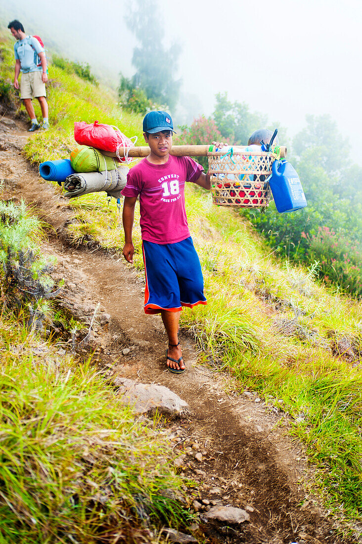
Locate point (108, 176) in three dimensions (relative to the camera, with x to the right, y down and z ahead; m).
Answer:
(-0.63, -0.83, 2.81)

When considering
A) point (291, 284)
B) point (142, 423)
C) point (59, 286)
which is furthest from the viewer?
point (291, 284)

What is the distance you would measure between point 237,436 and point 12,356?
157 centimetres

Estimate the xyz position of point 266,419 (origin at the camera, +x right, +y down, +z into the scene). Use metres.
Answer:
(0.65, 1.11, 2.43)

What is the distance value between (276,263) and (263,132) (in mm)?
4337

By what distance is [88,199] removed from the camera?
200 inches

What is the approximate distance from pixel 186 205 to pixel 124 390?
4731 mm

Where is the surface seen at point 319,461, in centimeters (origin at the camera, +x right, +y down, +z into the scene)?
(92, 126, 215)

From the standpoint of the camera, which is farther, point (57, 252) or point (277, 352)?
point (57, 252)

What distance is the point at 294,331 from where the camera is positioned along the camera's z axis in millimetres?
4031

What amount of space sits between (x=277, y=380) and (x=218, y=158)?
187 centimetres

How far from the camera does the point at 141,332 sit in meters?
3.10

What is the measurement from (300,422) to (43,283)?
2.31m

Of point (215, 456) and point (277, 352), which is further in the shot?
point (277, 352)

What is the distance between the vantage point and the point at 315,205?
9727 mm

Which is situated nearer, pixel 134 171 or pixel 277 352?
pixel 134 171

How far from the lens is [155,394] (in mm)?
2297

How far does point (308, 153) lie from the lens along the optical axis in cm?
1673

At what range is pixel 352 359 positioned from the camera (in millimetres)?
4258

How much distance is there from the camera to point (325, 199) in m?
11.0

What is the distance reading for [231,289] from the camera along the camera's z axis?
398 centimetres

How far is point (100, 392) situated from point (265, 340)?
6.34 ft

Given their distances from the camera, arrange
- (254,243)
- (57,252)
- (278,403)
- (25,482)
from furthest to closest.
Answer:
(254,243) > (57,252) > (278,403) > (25,482)
